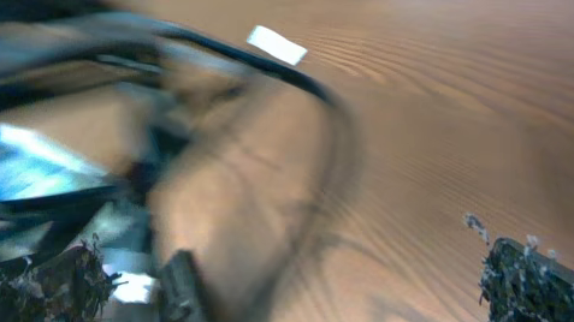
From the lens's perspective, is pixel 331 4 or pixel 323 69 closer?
pixel 323 69

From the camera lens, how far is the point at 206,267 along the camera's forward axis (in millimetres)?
607

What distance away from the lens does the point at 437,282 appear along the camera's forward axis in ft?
1.12

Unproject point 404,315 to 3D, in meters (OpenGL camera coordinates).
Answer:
(0.103, -0.134, -0.349)

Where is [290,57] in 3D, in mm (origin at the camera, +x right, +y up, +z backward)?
(7, 209, -771)

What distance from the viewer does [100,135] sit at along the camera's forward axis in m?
0.89

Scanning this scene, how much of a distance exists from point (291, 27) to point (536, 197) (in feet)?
2.11

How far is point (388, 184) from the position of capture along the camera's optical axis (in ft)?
1.43

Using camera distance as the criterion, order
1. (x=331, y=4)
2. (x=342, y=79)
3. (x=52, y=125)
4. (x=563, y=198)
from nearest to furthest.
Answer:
(x=563, y=198)
(x=342, y=79)
(x=331, y=4)
(x=52, y=125)

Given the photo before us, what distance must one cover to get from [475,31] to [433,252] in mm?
269

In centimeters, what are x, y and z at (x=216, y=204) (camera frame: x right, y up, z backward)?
(-12.3, -7.5, -68.4)

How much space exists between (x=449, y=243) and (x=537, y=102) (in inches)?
6.01

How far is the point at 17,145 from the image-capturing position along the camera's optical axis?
82.5 cm

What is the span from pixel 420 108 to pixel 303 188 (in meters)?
0.18

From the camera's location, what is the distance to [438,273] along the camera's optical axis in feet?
1.13

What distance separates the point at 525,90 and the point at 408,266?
20.1cm

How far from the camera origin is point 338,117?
561mm

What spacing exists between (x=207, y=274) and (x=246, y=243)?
3.37 inches

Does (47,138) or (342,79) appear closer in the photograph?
(342,79)

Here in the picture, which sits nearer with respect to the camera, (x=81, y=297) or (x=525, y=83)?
(x=81, y=297)

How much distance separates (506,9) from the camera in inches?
17.18

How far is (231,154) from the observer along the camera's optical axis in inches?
29.07

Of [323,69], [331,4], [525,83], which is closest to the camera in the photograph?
[525,83]
